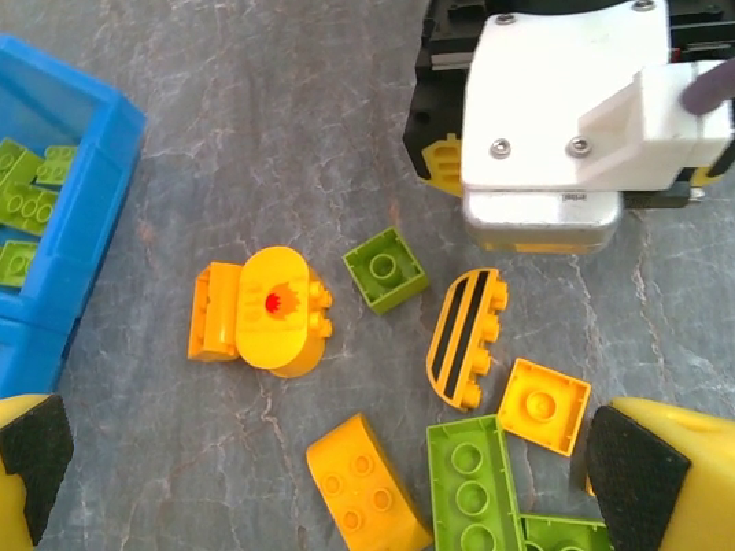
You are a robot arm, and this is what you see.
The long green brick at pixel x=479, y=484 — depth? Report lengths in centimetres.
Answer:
21.2 centimetres
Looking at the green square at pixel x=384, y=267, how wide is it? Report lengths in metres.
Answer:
0.033 metres
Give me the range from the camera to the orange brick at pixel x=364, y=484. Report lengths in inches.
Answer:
9.3 inches
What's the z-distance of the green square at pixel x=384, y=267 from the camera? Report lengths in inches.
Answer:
11.0 inches
